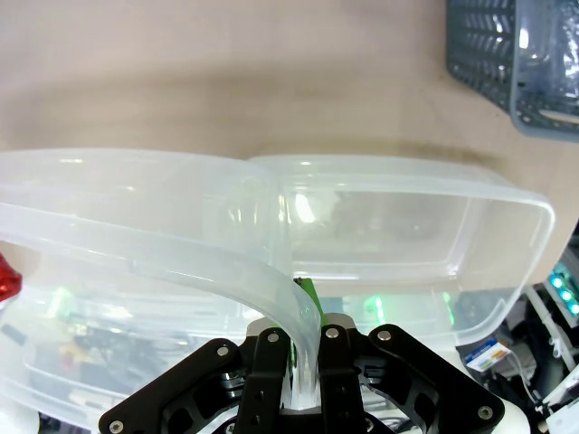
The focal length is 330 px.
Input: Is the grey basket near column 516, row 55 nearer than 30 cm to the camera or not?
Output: yes
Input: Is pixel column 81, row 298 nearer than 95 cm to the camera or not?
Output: yes
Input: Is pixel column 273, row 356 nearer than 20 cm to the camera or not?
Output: yes
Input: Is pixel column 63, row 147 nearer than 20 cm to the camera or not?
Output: no
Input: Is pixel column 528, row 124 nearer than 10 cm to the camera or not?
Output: no
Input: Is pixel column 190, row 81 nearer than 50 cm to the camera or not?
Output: yes
